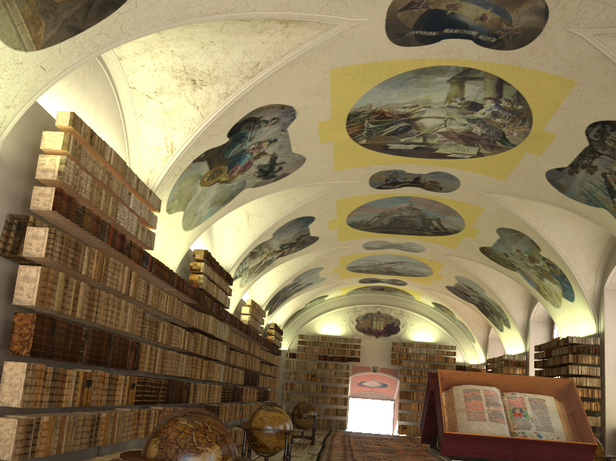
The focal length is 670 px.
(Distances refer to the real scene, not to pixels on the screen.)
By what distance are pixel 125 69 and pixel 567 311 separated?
15.7 metres

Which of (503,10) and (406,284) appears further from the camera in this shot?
(406,284)

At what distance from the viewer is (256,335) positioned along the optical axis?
2532cm

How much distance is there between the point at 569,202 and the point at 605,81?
5232 millimetres

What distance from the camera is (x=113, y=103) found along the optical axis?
11.2 meters

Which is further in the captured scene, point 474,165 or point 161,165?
point 474,165

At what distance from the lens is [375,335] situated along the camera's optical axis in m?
36.5

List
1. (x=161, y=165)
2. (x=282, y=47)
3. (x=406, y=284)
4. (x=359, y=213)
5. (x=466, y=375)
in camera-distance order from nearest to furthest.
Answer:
1. (x=466, y=375)
2. (x=282, y=47)
3. (x=161, y=165)
4. (x=359, y=213)
5. (x=406, y=284)

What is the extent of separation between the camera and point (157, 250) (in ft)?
45.1

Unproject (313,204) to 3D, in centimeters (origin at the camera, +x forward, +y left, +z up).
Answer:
(1914, -16, 74)

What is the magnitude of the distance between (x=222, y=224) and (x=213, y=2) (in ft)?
35.4

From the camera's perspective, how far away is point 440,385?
5996 mm

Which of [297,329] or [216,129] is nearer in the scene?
[216,129]

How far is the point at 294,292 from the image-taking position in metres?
30.6

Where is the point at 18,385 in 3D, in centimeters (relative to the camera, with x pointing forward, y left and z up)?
(742, 321, -173)

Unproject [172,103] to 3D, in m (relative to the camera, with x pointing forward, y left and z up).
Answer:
(11.59, 2.31, 2.16)

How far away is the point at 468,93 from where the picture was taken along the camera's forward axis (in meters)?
12.8

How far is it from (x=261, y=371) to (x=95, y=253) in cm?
1877

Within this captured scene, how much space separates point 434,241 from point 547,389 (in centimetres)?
1819

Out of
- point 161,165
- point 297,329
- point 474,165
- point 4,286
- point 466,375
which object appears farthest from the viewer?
point 297,329

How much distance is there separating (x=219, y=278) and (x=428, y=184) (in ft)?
20.2

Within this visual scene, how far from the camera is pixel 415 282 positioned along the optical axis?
32119 millimetres

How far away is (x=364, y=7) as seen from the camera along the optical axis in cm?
1008
